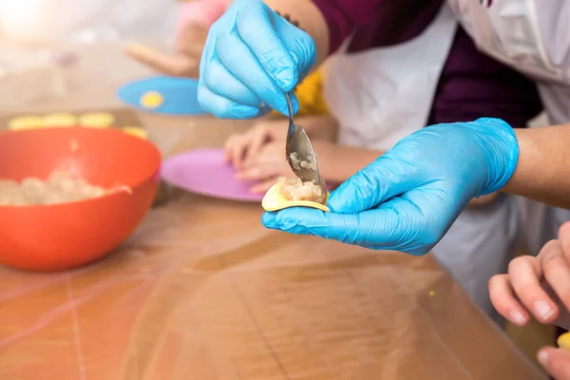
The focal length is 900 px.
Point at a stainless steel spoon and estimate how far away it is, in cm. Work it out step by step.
Pixel: (301, 153)
Edges: (285, 93), (323, 193)
Span in the image = sqrt((323 - 285)^2 + (193 - 93)^2) = 107 px
Physical span ≈ 8.6 cm
Distance = focal length * physical span / span in the image = 900 * 8.6 / 107 = 72.3 cm
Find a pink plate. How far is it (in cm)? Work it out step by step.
Pixel: (207, 176)
Edges: (164, 161), (262, 195)
Span in the image = sqrt((262 - 164)^2 + (195 - 161)^2) = 104 px
Physical span ≈ 11.1 cm
Distance = focal length * physical span / span in the image = 900 * 11.1 / 104 = 96.1 cm
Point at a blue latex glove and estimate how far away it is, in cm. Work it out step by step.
Pixel: (413, 189)
Edges: (269, 227), (516, 142)
Span in the image = sqrt((516 - 269)^2 + (227 - 142)^2) = 261 px
Physical span ≈ 19.6 cm
Distance = focal length * physical span / span in the image = 900 * 19.6 / 261 = 67.6 cm
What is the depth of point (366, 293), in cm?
77.8
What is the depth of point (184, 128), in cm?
113.9
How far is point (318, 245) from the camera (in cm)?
85.3
